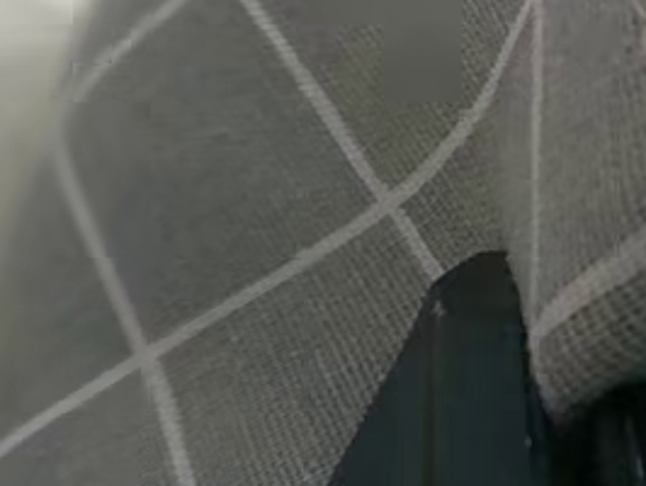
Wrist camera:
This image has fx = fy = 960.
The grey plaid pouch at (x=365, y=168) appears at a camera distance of 11.1 centimetres.
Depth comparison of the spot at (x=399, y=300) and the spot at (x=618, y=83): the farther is the spot at (x=399, y=300).
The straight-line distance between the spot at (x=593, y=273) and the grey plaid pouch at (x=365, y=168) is 5.0 centimetres.
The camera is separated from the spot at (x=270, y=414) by 10.6 centimetres.
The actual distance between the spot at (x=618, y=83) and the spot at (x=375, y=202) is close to 4.5 centimetres.
